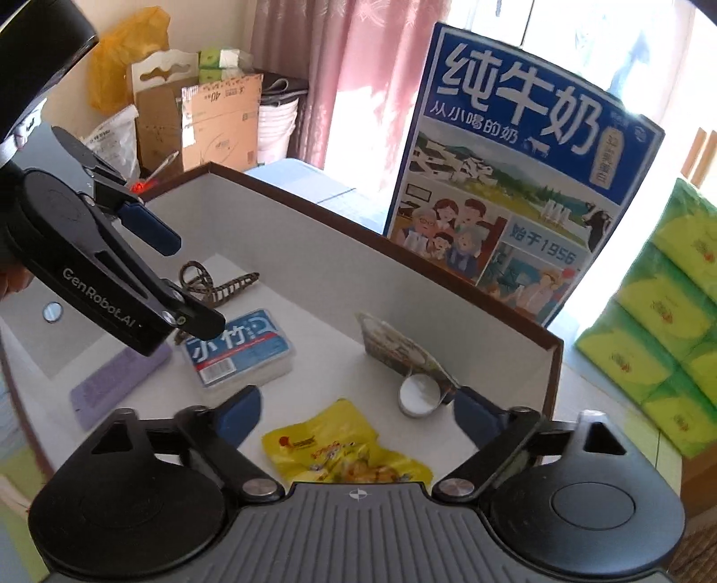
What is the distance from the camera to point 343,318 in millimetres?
299

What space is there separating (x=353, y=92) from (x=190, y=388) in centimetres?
136.8

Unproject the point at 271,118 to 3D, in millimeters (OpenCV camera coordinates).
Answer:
(-344, -763, 1152)

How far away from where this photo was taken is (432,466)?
0.239 metres

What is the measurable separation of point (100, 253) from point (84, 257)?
1.0 centimetres

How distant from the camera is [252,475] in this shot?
0.061 m

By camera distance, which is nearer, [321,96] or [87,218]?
[87,218]

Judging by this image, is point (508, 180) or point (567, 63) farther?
point (567, 63)

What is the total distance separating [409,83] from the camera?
1075 mm

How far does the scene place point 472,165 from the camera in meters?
0.273

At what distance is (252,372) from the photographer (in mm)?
243

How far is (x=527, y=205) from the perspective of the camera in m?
0.275

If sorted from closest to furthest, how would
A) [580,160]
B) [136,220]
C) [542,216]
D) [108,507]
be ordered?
[108,507]
[136,220]
[580,160]
[542,216]

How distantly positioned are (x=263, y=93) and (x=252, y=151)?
9.64 inches

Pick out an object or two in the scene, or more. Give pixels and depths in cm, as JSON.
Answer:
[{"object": "milk carton box", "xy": [515, 180], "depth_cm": 26.5}]

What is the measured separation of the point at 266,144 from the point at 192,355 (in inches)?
50.18

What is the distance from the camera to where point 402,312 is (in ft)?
0.842

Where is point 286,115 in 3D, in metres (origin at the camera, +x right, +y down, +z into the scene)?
(-0.296, -0.802, 1.201)
